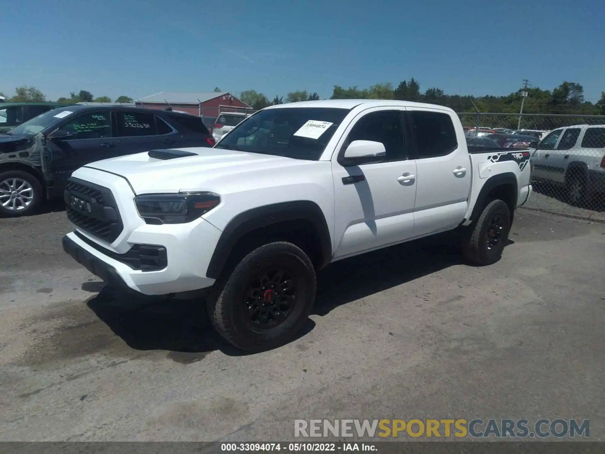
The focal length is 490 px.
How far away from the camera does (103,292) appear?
4.84 meters

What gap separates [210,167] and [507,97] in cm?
5292

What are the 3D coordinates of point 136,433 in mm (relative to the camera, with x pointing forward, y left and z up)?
(2820, 960, -1190)

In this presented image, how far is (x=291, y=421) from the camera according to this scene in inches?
117

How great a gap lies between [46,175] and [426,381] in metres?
6.77

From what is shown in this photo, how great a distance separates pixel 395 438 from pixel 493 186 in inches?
146

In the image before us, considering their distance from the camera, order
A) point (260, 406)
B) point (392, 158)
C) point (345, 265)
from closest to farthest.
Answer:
point (260, 406) < point (392, 158) < point (345, 265)

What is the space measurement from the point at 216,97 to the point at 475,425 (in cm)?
4079

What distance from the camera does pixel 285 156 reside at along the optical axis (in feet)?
14.0

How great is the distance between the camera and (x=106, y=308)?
14.7 ft

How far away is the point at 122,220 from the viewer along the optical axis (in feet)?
11.0

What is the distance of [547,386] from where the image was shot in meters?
3.44

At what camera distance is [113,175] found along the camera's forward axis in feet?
11.8

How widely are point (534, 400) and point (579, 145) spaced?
27.6 ft

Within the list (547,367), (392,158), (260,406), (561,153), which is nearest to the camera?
(260,406)

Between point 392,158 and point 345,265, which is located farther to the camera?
point 345,265

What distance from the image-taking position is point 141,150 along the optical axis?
336 inches

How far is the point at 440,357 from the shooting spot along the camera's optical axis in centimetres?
379

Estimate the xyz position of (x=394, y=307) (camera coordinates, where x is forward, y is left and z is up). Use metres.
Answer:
(4.74, -0.89, -0.78)

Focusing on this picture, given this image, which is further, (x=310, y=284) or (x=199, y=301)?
(x=199, y=301)

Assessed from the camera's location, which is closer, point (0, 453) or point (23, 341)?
point (0, 453)

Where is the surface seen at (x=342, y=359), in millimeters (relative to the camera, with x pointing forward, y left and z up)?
(3727, -304, -1009)

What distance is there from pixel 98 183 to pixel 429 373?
111 inches
